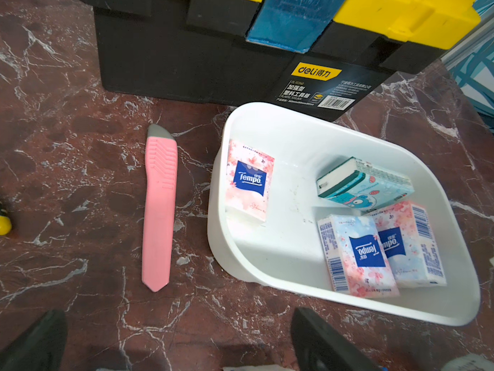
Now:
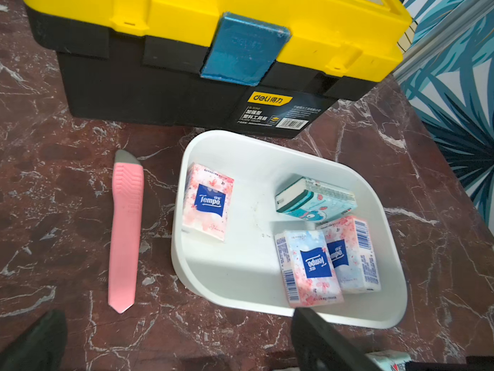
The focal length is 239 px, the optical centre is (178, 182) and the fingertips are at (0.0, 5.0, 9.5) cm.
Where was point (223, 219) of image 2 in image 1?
[265, 199]
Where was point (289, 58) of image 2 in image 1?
[349, 17]
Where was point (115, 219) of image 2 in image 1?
[148, 195]
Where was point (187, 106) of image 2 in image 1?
[225, 79]
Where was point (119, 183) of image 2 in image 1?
[153, 158]
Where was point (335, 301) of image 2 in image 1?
[390, 293]
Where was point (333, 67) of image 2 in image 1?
[397, 29]
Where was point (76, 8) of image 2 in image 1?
out of view
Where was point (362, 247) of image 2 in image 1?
[422, 235]
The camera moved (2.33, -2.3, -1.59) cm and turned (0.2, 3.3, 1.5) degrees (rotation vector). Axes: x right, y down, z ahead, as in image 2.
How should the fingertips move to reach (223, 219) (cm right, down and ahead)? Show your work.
Same point in image 1: (265, 199)
Lens distortion: small
Corrected for the turn = (265, 199) rotated by (-0.2, -3.3, -1.5) degrees = (250, 197)
Disparity in x = 250 - 223 = 27 px
Pixels from centre = 250 - 178 = 72 px
Depth = (focal length × move right - pixels from centre × move ahead) / disparity = (239 × 2.33 - 72 × (-1.59)) / 27 = (556.87 - (-114.48)) / 27 = 671.35 / 27 = 24.9 cm
Right of the camera ≈ 4.8 cm
Down from the camera ≈ 3.6 cm
Offset = (right, down, depth) - fingertips = (4.8, 3.6, 24.9) - (0.0, 5.0, 9.5) = (4.8, -1.4, 15.4) cm
If I closed now, would that point be between the fingertips? no
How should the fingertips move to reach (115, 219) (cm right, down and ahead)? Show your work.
Same point in image 1: (148, 195)
Lens distortion: small
Corrected for the turn = (148, 195) rotated by (-0.2, -3.3, -1.5) degrees = (134, 197)
Disparity in y = 197 - 219 = -22 px
Pixels from centre = 197 - 182 = 15 px
Depth = (focal length × move down - pixels from centre × move ahead) / disparity = (239 × (-2.3) - 15 × (-1.59)) / (-22) = (-549.7 - (-23.85)) / (-22) = -525.85 / (-22) = 23.9 cm
Right of the camera ≈ -6.3 cm
Down from the camera ≈ 3.5 cm
Offset = (right, down, depth) - fingertips = (-6.3, 3.5, 23.9) - (0.0, 5.0, 9.5) = (-6.3, -1.5, 14.4) cm
If I closed now, would that point be between the fingertips? no
